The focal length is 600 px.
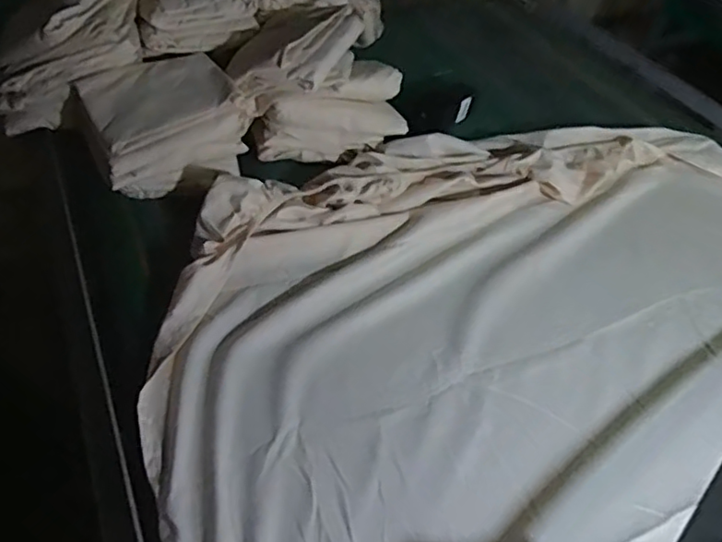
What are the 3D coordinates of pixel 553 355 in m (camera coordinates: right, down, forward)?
(0.251, 0.108, 0.858)

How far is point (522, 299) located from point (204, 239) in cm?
46.0

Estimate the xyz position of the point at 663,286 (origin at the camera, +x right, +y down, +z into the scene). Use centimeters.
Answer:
(44.1, 1.8, 96.4)

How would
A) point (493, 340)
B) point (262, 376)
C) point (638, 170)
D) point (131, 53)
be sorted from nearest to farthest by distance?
point (262, 376), point (493, 340), point (131, 53), point (638, 170)

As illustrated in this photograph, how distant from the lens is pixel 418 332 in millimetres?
836

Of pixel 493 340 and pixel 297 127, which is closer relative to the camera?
pixel 493 340

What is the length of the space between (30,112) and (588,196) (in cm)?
96.2

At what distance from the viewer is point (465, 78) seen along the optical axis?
4.214 ft

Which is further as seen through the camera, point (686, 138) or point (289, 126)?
point (686, 138)

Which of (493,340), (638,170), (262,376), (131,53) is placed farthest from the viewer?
(638,170)

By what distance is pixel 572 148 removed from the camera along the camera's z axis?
43.52 inches

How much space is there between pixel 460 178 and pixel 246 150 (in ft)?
1.167

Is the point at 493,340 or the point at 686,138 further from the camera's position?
the point at 686,138

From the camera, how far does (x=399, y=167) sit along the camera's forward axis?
1.005 m

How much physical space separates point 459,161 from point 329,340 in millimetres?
418

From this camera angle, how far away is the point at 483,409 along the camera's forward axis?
2.584ft

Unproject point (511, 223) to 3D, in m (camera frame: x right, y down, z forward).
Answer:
(0.235, -0.078, 0.997)

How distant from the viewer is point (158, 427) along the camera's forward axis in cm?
70.9

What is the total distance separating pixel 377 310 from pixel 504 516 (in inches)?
11.12

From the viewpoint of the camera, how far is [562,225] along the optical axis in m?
1.006

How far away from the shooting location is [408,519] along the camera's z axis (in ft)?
2.261

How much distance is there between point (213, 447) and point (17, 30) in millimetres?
862

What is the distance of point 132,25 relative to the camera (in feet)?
3.246
